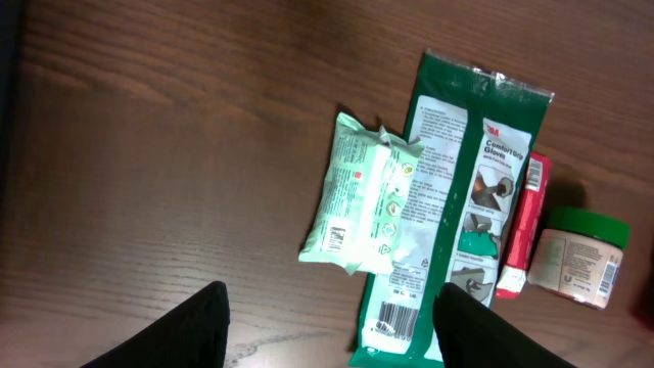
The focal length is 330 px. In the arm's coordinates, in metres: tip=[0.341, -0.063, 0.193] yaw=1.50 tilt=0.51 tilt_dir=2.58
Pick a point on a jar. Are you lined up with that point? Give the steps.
Jar: pixel (582, 243)
Spot straight below the gripper: (270, 220)
Error right in the image ≈ 0.279 m
Error up in the image ≈ -0.020 m
Image right, in the arm's axes = (cos(yaw), sin(yaw)) = (cos(1.50), sin(1.50)) = (0.071, 0.997)
Image up, in the arm's axes = (-sin(yaw), cos(yaw)) = (-0.997, 0.071)
Move = error right * image right + error up * image up = 0.279 * (0.071, 0.997) + (-0.020) * (-0.997, 0.071) = (0.040, 0.277) m
Target = tip + move = (0.341, -0.063) + (0.040, 0.277) = (0.381, 0.214) m
Length of the move = sqrt(0.040^2 + 0.277^2) = 0.280 m
Lined up (within 0.02 m)? 0.280 >= 0.02, so no
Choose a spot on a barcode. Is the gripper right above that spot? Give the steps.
Barcode: pixel (395, 323)
Spot straight below the gripper: (270, 220)
Error right in the image ≈ 0.114 m
Error up in the image ≈ -0.095 m
Image right, in the arm's axes = (cos(yaw), sin(yaw)) = (cos(1.50), sin(1.50)) = (0.071, 0.997)
Image up, in the arm's axes = (-sin(yaw), cos(yaw)) = (-0.997, 0.071)
Move = error right * image right + error up * image up = 0.114 * (0.071, 0.997) + (-0.095) * (-0.997, 0.071) = (0.103, 0.107) m
Target = tip + move = (0.341, -0.063) + (0.103, 0.107) = (0.444, 0.044) m
Length of the move = sqrt(0.103^2 + 0.107^2) = 0.149 m
Lined up (within 0.02 m)? 0.149 >= 0.02, so no
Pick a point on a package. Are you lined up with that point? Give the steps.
Package: pixel (373, 162)
Spot straight below the gripper: (270, 220)
Error right in the image ≈ 0.083 m
Error up in the image ≈ 0.052 m
Image right, in the arm's axes = (cos(yaw), sin(yaw)) = (cos(1.50), sin(1.50)) = (0.071, 0.997)
Image up, in the arm's axes = (-sin(yaw), cos(yaw)) = (-0.997, 0.071)
Move = error right * image right + error up * image up = 0.083 * (0.071, 0.997) + 0.052 * (-0.997, 0.071) = (-0.046, 0.086) m
Target = tip + move = (0.341, -0.063) + (-0.046, 0.086) = (0.295, 0.023) m
Length of the move = sqrt((-0.046)^2 + 0.086^2) = 0.098 m
Lined up (within 0.02 m)? 0.098 >= 0.02, so no
